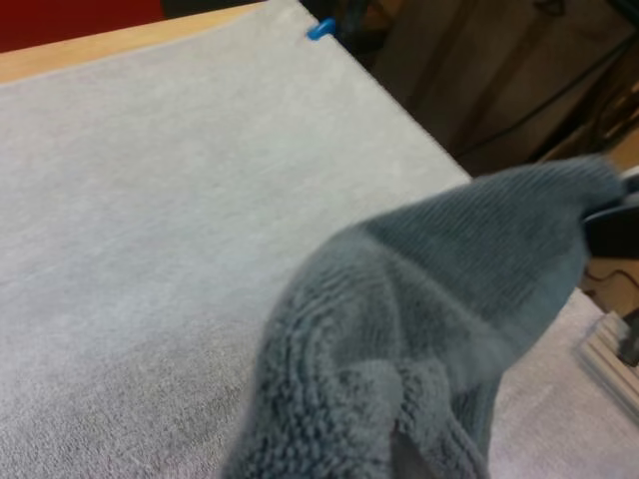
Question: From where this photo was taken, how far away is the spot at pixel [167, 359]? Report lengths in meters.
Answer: ~0.412 meters.

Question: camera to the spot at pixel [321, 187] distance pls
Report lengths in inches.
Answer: ~21.0 inches.

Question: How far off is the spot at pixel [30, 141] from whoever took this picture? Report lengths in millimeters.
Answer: ~451 millimeters.

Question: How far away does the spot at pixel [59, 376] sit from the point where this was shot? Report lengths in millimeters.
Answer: ~382 millimeters.

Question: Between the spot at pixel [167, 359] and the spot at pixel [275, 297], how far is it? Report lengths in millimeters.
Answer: ~93 millimeters.

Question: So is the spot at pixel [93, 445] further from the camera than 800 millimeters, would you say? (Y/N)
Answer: N.

